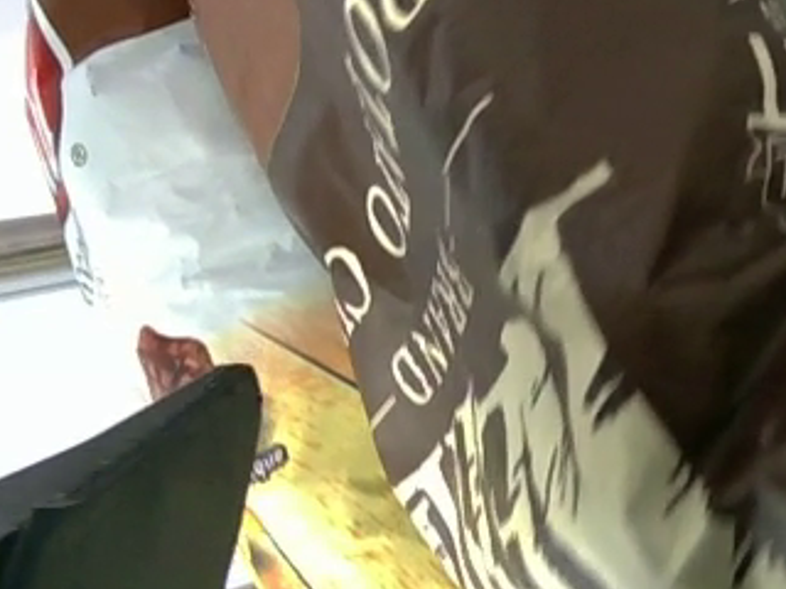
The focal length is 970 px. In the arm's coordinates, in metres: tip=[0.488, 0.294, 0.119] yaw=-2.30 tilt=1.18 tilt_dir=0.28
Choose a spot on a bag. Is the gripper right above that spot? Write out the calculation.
Bag: at (187, 254)
Spot straight below the gripper: (516, 390)
Offset right in the image ≈ -0.114 m
Offset up in the image ≈ -0.008 m (measured in the arm's xy plane; from this camera angle, the point appears above the landing spot)
Image right, in the arm's axes = (cos(yaw), sin(yaw)) = (cos(-2.30), sin(-2.30)) = (-0.666, -0.746)
Image up, in the arm's axes = (-sin(yaw), cos(yaw)) = (0.746, -0.666)
Move = offset right × image right + offset up × image up = -0.114 × (-0.666, -0.746) + (-0.008) × (0.746, -0.666) = (0.070, 0.090) m
Target = tip + move = (0.488, 0.294) + (0.070, 0.090) = (0.558, 0.384) m
Distance to move = √(0.070² + 0.090²) = 0.114 m
Lined up (within 0.02 m)? 0.114 ≥ 0.02, so no
